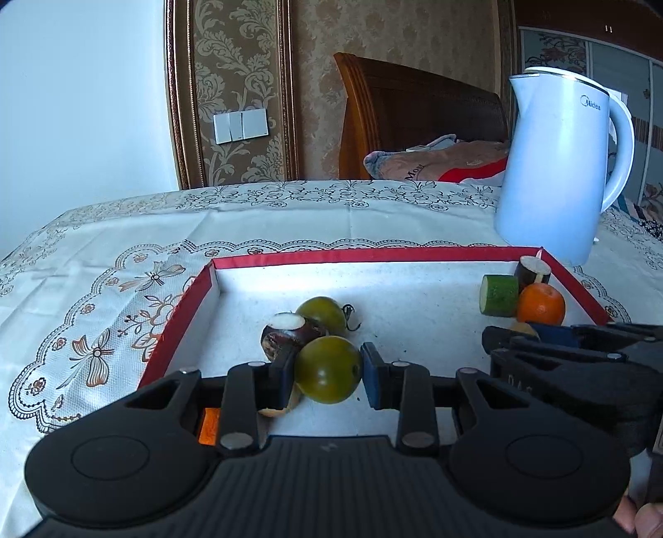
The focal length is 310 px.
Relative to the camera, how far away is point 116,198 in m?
0.745

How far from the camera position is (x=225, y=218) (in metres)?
0.425

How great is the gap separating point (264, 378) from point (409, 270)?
19.0 cm

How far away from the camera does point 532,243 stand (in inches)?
12.55

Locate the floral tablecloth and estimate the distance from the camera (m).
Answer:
(104, 265), 0.325 m

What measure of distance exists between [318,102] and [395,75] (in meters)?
0.426

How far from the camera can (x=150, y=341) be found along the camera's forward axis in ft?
0.712

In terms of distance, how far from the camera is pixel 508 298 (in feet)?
0.694

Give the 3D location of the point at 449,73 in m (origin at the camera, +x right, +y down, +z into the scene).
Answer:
(0.757, -1.248, 1.511)

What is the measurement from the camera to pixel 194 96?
70.8 centimetres

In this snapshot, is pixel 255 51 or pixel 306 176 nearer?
pixel 255 51

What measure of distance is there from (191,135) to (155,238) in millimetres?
525

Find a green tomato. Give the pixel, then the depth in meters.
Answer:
[328,369], 0.132 meters

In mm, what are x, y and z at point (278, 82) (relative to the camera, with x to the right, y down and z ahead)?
(-159, -627, 859)

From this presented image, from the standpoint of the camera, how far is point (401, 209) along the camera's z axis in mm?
436

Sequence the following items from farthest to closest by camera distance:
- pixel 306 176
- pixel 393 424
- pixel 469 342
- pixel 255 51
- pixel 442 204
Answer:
1. pixel 306 176
2. pixel 255 51
3. pixel 442 204
4. pixel 469 342
5. pixel 393 424

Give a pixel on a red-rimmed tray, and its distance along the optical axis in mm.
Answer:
(315,255), 259 mm

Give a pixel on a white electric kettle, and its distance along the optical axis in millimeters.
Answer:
(560, 166), 266 millimeters

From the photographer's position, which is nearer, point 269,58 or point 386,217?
point 386,217

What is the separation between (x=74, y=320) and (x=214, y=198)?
0.342 metres

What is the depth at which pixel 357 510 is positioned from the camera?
0.135ft
